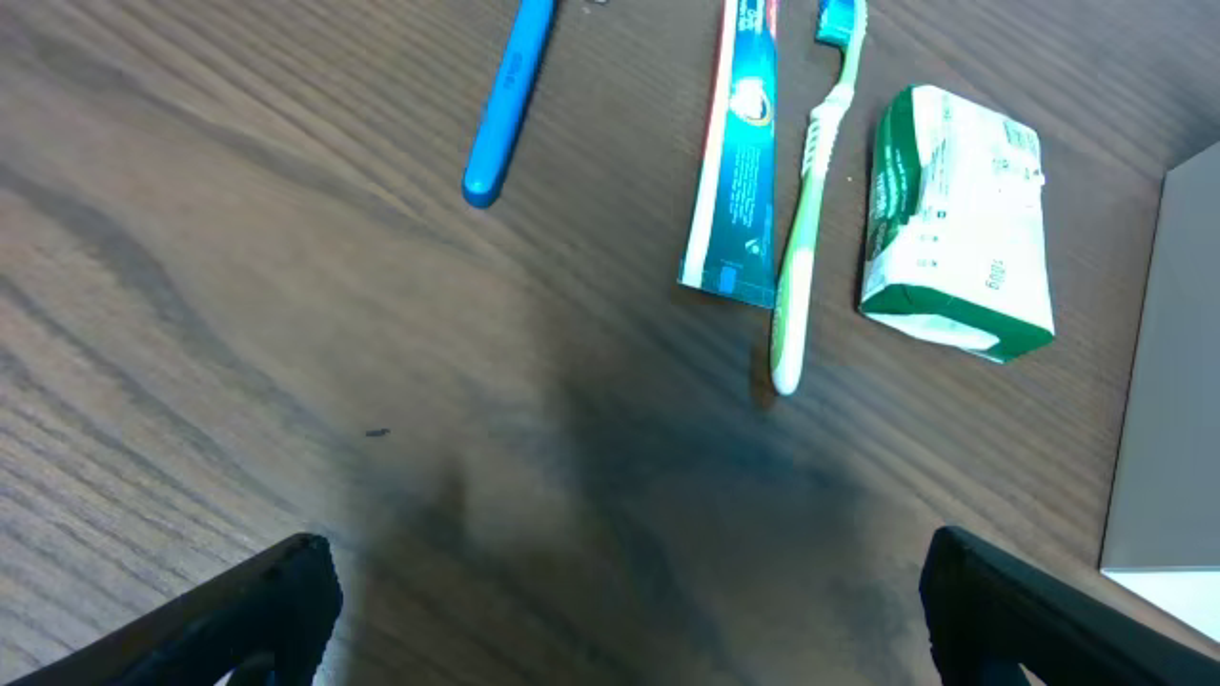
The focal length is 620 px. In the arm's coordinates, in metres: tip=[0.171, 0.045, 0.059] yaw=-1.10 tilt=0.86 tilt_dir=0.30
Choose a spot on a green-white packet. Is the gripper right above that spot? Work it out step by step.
Green-white packet: pixel (955, 250)
Where the gripper would land: (552, 576)
Error right in the picture ≈ 0.114 m
Error up in the picture ≈ 0.094 m
Picture right, in the arm's axes = (cos(yaw), sin(yaw)) = (cos(-1.10), sin(-1.10)) = (0.454, -0.891)
Picture up, in the arm's axes = (-sin(yaw), cos(yaw)) = (0.891, 0.454)
Move = error right * picture right + error up * picture up = 0.114 * (0.454, -0.891) + 0.094 * (0.891, 0.454) = (0.136, -0.059) m
New position = tip + move = (0.171, 0.045) + (0.136, -0.059) = (0.307, -0.014) m
Distance to move = sqrt(0.136^2 + (-0.059)^2) = 0.148 m
Lined up (within 0.02 m)? 0.148 >= 0.02, so no
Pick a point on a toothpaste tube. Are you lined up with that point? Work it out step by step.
Toothpaste tube: pixel (731, 258)
Where the gripper would land: (552, 576)
Error right in the picture ≈ 0.051 m
Error up in the picture ≈ 0.096 m
Picture right, in the arm's axes = (cos(yaw), sin(yaw)) = (cos(-1.10), sin(-1.10)) = (0.454, -0.891)
Picture up, in the arm's axes = (-sin(yaw), cos(yaw)) = (0.891, 0.454)
Move = error right * picture right + error up * picture up = 0.051 * (0.454, -0.891) + 0.096 * (0.891, 0.454) = (0.109, -0.002) m
New position = tip + move = (0.171, 0.045) + (0.109, -0.002) = (0.280, 0.043) m
Distance to move = sqrt(0.109^2 + (-0.002)^2) = 0.109 m
Lined up (within 0.02 m)? 0.109 >= 0.02, so no
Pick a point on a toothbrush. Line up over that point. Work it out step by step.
Toothbrush: pixel (828, 117)
Where the gripper would land: (552, 576)
Error right in the picture ≈ 0.093 m
Error up in the picture ≈ 0.161 m
Picture right, in the arm's axes = (cos(yaw), sin(yaw)) = (cos(-1.10), sin(-1.10)) = (0.454, -0.891)
Picture up, in the arm's axes = (-sin(yaw), cos(yaw)) = (0.891, 0.454)
Move = error right * picture right + error up * picture up = 0.093 * (0.454, -0.891) + 0.161 * (0.891, 0.454) = (0.186, -0.010) m
New position = tip + move = (0.171, 0.045) + (0.186, -0.010) = (0.357, 0.035) m
Distance to move = sqrt(0.186^2 + (-0.010)^2) = 0.186 m
Lined up before the move (within 0.02 m)? 0.186 >= 0.02, so no
